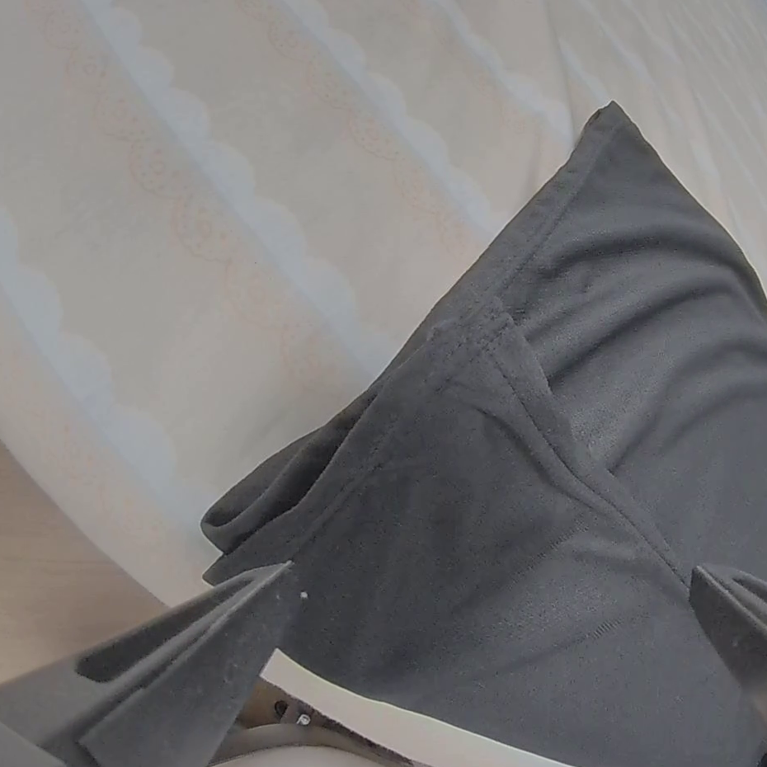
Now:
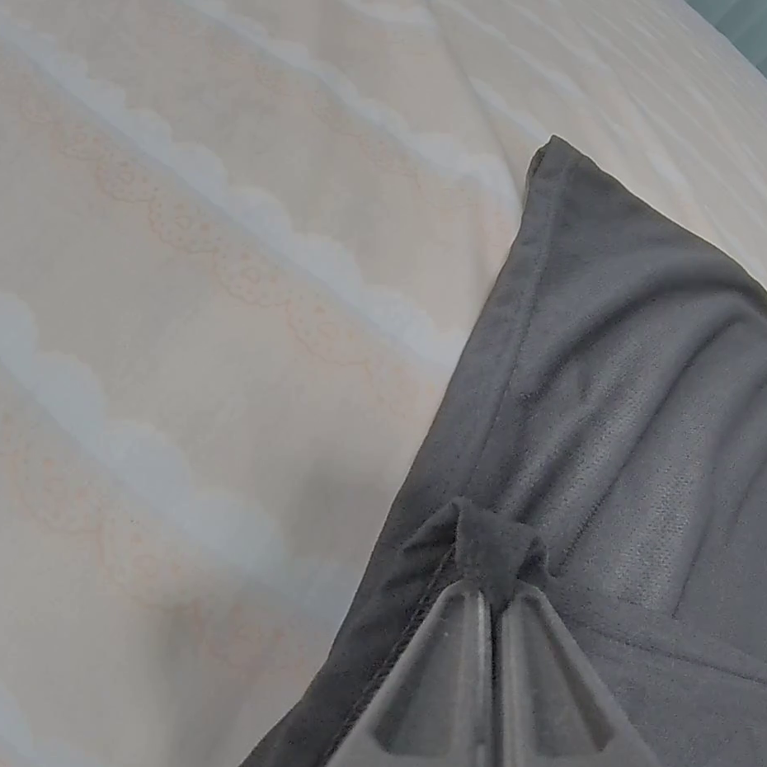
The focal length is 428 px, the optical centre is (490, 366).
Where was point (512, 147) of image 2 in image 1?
[578, 101]
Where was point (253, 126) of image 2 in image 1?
[389, 32]
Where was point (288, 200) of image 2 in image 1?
[406, 92]
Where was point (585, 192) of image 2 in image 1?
[626, 151]
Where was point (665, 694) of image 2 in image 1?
[591, 525]
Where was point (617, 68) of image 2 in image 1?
[688, 64]
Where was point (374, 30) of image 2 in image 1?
out of view
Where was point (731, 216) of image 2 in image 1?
[751, 215]
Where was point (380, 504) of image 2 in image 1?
[425, 306]
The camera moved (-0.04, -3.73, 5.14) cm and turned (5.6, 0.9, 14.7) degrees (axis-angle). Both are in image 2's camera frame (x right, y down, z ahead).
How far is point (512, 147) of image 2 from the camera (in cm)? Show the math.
In image 1: (578, 101)
Lens distortion: too large to triangulate
Depth ~ 19.9 cm
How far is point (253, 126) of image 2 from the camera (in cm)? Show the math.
In image 1: (389, 32)
Lens distortion: too large to triangulate
Depth ~ 13.6 cm
